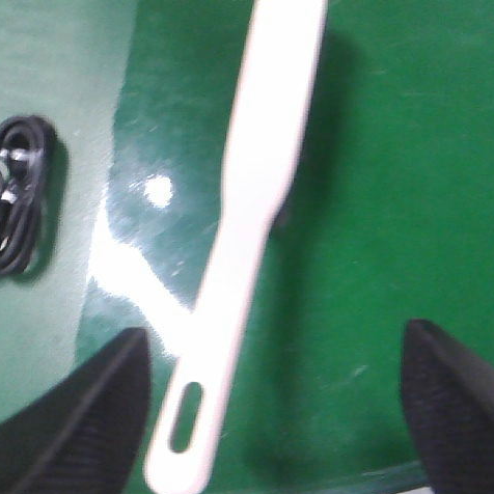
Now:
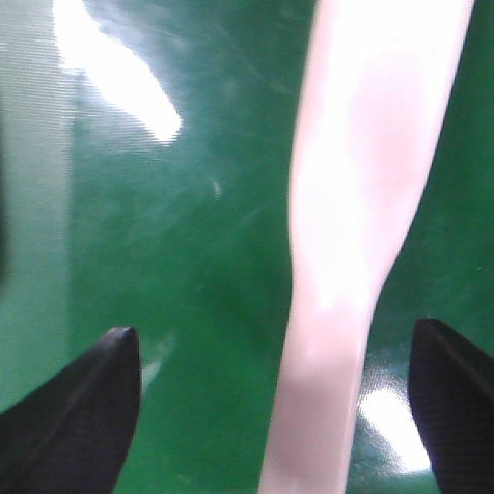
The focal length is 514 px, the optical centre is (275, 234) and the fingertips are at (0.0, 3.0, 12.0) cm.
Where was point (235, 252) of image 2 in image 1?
[198, 249]
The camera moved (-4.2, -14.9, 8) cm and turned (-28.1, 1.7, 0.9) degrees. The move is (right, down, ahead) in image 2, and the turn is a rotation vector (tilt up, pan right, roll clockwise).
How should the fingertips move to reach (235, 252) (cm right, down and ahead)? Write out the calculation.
In image 1: (198, 249)
Lens distortion: small
Without the rotation = (198, 249) rotated by (28.1, -1.7, -0.9) degrees = (170, -21)
Parallax in y = -21 - 252 = -273 px
Pixels from centre = -21 - 234 = -255 px
Depth = (focal length × move down - pixels from centre × move ahead) / parallax = (514 × (-14.9) - (-255) × 8) / (-273) = (-7658.6 - (-2040)) / (-273) = -5618.6 / (-273) = 20.6 cm
Right of the camera = (x - centre x) × depth / focal length = (235 - 275) × 20.6 / 514 = -1.6 cm
Down from the camera = (y - centre y) × depth / focal length = (252 - 234) × 20.6 / 514 = 0.7 cm
From the fingertips = (right, down, depth) - fingertips = (-1.6, 0.7, 20.6) - (0.0, 3.0, 12.0) = (-1.6, -2.3, 8.6) cm
Would the fingertips close on that exact spot? no
